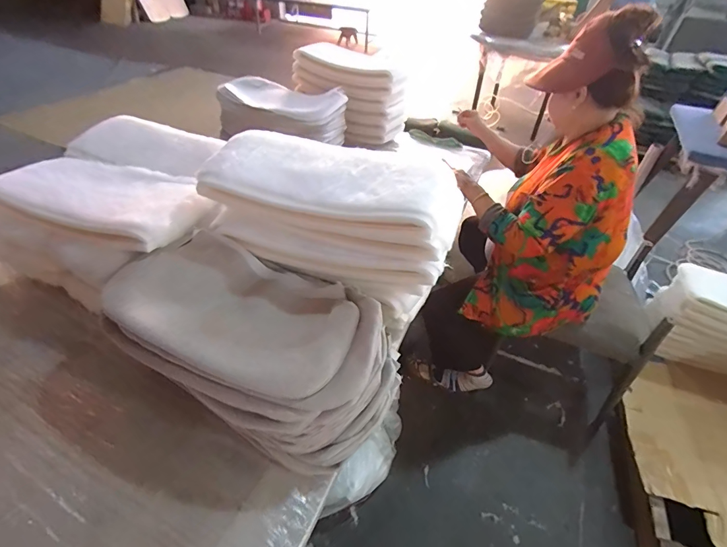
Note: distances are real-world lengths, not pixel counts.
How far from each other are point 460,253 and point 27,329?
1.53 metres

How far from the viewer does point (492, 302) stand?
49.02 inches

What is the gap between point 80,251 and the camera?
739 mm

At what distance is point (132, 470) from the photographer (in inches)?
23.82

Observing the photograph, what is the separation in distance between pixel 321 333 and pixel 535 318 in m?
0.84

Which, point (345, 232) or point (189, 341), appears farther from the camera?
point (345, 232)

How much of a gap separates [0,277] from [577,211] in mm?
1375

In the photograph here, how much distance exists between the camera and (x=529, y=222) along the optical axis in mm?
1025

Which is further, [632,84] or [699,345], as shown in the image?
[699,345]

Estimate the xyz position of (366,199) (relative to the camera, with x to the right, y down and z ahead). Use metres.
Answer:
(0.005, -0.126, 0.650)

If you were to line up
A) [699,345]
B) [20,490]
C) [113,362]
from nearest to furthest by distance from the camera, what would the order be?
1. [20,490]
2. [113,362]
3. [699,345]

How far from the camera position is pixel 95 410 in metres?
0.68

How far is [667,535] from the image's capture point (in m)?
1.10

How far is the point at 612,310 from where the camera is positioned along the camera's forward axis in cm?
151.3

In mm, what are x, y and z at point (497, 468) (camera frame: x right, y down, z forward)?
(478, 693, 1352)

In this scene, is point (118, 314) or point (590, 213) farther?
point (590, 213)

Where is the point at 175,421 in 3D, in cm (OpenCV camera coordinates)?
(-33.5, 26.3, 68.0)

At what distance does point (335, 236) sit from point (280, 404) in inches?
12.50

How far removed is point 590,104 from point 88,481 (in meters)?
1.32

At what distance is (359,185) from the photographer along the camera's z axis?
27.13 inches

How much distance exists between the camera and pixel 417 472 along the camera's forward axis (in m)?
1.34

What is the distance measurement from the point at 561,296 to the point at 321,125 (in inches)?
37.10

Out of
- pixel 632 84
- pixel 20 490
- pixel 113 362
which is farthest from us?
pixel 632 84
